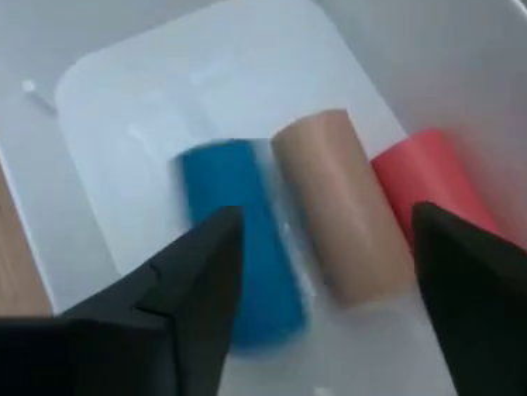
<question>Hooking the red cylinder at pixel 437,178 and towing it leftward across the picture would take it which way, toward the centre or away from the centre?</question>
<answer>Toward the centre</answer>
<question>Someone named the side of the red cylinder at pixel 437,178 that the blue cylinder at pixel 262,260 is on and got it right. Which side did they name, left or right?</question>
<answer>Left</answer>
